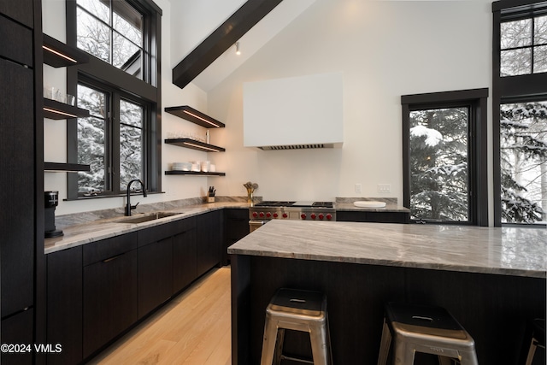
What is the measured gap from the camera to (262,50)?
12.5 feet

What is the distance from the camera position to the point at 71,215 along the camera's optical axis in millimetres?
1955

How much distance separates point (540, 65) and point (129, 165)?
495 cm

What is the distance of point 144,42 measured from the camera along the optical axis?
2.97 metres

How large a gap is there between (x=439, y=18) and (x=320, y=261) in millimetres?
3701

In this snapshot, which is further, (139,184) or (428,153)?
(428,153)

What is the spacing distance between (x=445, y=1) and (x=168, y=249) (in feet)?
14.6

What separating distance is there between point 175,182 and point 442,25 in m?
4.06

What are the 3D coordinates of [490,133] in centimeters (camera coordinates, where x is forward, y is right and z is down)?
(304, 269, -61)

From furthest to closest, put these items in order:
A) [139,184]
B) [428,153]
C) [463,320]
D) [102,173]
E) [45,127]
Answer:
[428,153] → [139,184] → [102,173] → [45,127] → [463,320]

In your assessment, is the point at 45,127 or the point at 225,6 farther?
the point at 225,6

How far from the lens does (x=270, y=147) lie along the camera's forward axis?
11.6 ft

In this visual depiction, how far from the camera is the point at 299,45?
3688mm

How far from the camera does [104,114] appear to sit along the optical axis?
2.40 meters

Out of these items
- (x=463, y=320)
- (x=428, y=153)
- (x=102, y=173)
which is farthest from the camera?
(x=428, y=153)

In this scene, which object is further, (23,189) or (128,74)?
(128,74)

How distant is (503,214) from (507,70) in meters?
1.79

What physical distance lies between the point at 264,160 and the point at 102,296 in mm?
2688

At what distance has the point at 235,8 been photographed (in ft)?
10.2

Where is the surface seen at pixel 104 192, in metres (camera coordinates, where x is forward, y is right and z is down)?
(2.37, -1.63, 0.10)

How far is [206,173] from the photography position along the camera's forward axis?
3.49m

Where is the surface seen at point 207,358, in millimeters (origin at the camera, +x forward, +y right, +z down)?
(1676, -454, 1207)

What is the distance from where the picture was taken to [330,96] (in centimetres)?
306
